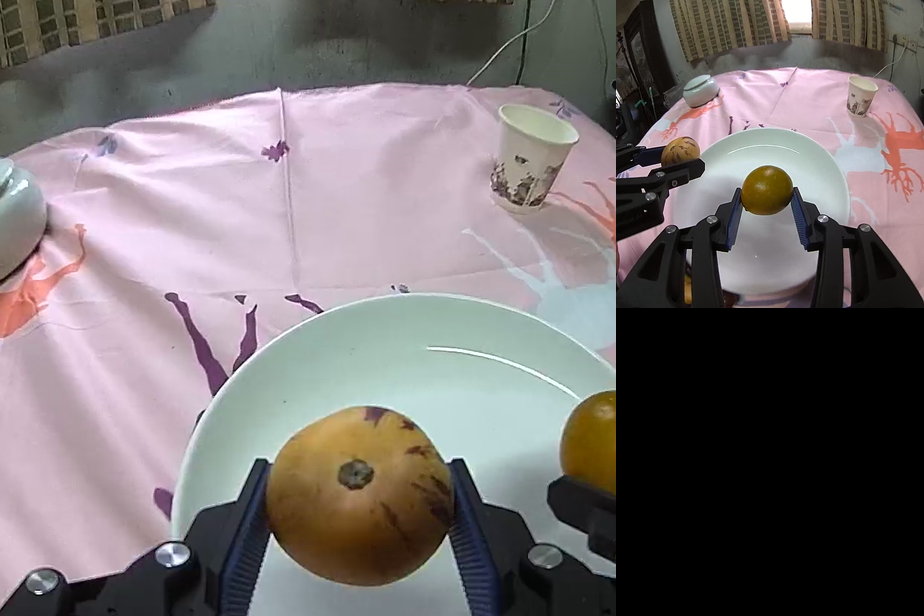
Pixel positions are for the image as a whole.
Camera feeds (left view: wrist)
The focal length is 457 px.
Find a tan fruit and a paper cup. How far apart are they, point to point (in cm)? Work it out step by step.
Tan fruit: at (359, 494), depth ≈ 9.9 cm
Paper cup: at (532, 158), depth ≈ 33.4 cm
Offset in the image plane ≈ 24.0 cm
Depth offset = 33.4 − 9.9 = 23.5 cm
Distance = √(offset in the image plane² + depth offset²) = √(24.0² + 23.5²) = 33.6 cm
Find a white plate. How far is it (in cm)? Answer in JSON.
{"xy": [417, 343], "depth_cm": 26.7}
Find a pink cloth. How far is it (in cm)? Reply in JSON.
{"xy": [358, 194], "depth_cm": 38.6}
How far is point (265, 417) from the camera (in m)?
0.231
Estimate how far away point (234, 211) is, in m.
0.372
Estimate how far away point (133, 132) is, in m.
0.465
